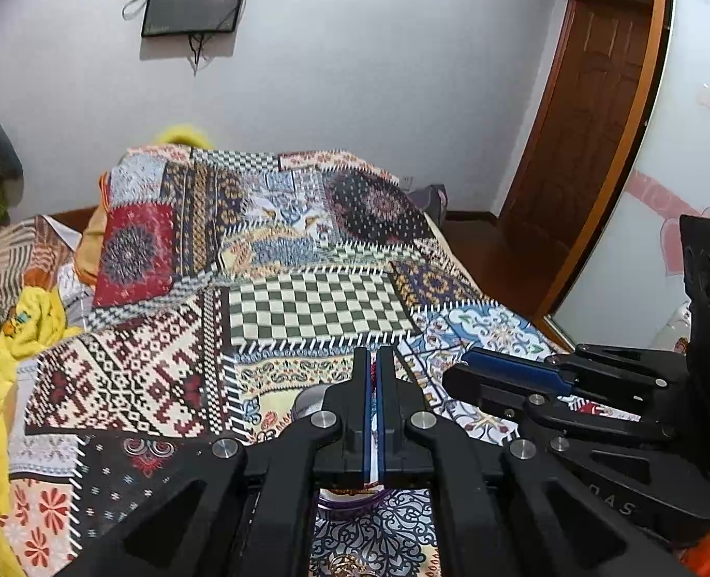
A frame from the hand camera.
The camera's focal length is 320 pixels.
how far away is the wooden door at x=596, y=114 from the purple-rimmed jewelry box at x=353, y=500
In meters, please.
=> 2.08 metres
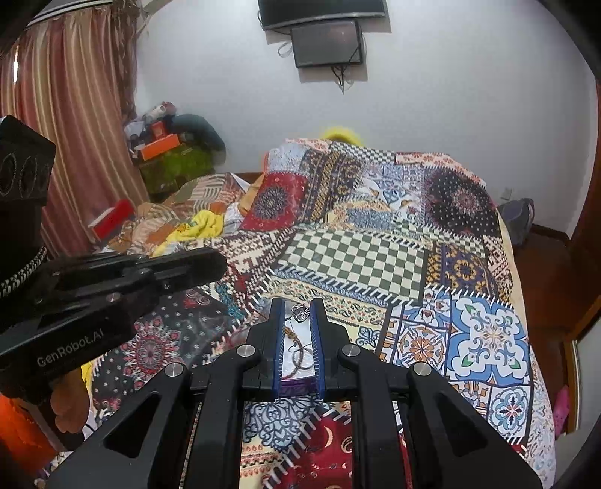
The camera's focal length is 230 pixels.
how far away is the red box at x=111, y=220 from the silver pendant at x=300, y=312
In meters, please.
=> 1.24 metres
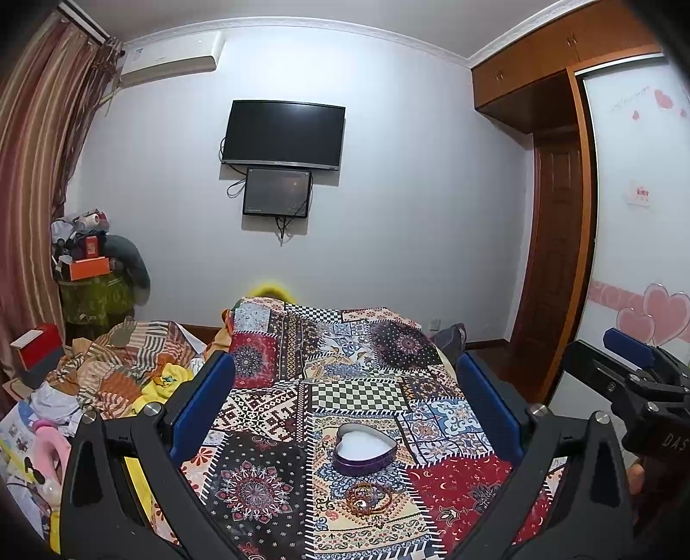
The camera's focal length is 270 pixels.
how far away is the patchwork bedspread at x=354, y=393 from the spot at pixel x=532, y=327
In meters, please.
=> 1.99 metres
